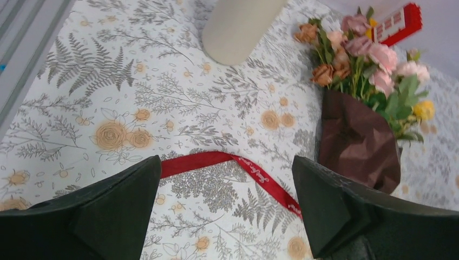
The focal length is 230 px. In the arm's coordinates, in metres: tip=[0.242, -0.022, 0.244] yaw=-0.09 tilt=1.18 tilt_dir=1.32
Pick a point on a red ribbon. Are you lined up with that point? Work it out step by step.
Red ribbon: pixel (177, 165)
Spot straight below the gripper: (172, 182)
Offset right in the picture ≈ 0.006 m
Offset up in the picture ≈ 0.028 m
Picture right, in the arm's axes = (cos(yaw), sin(yaw)) = (cos(-0.09), sin(-0.09)) = (0.996, -0.090)
Picture up, in the arm's axes = (-sin(yaw), cos(yaw)) = (0.090, 0.996)
Move = offset right × picture right + offset up × picture up = 0.006 × (0.996, -0.090) + 0.028 × (0.090, 0.996) = (0.008, 0.027) m
Goal = tip + move = (0.242, -0.022) + (0.008, 0.027) = (0.250, 0.005) m
Distance to move = √(0.008² + 0.027²) = 0.028 m
Lined up (within 0.02 m)? 0.028 ≥ 0.02, so no
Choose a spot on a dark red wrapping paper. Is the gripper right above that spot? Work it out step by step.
Dark red wrapping paper: pixel (359, 153)
Spot straight below the gripper: (172, 182)
Offset right in the picture ≈ 0.325 m
Offset up in the picture ≈ 0.058 m
Picture right, in the arm's axes = (cos(yaw), sin(yaw)) = (cos(-0.09), sin(-0.09)) = (0.996, -0.090)
Picture up, in the arm's axes = (-sin(yaw), cos(yaw)) = (0.090, 0.996)
Move = offset right × picture right + offset up × picture up = 0.325 × (0.996, -0.090) + 0.058 × (0.090, 0.996) = (0.329, 0.029) m
Goal = tip + move = (0.242, -0.022) + (0.329, 0.029) = (0.571, 0.007) m
Distance to move = √(0.329² + 0.029²) = 0.330 m
Lined up (within 0.02 m)? 0.330 ≥ 0.02, so no
